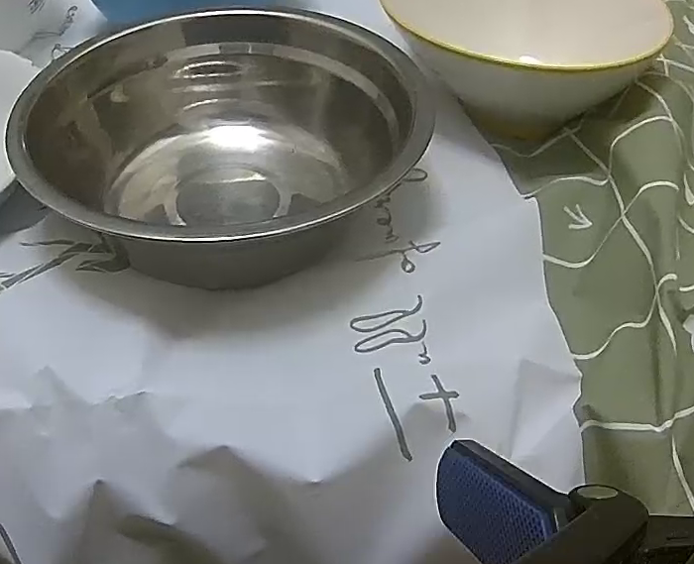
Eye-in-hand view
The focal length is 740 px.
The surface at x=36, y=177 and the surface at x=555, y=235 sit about 21.0 centimeters from each other.
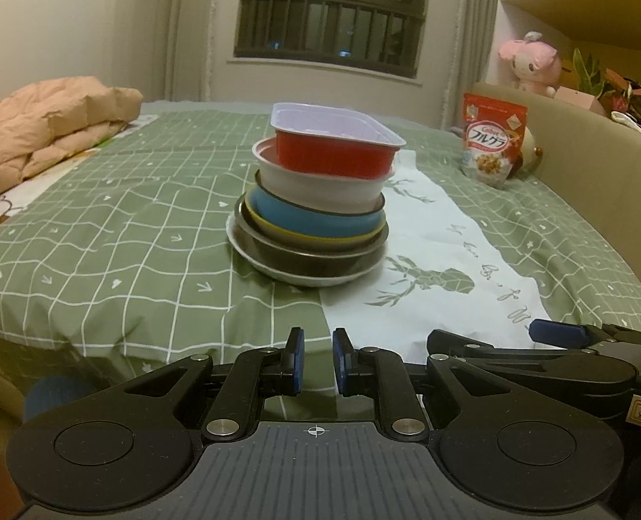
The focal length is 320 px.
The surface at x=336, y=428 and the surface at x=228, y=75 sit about 256.1 centimeters from each other.
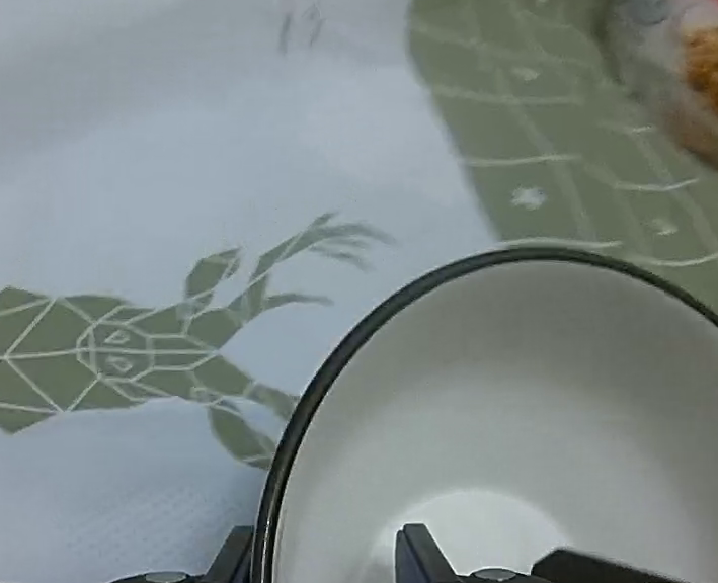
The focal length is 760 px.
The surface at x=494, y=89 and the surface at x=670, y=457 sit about 23.9 centimeters from each other.
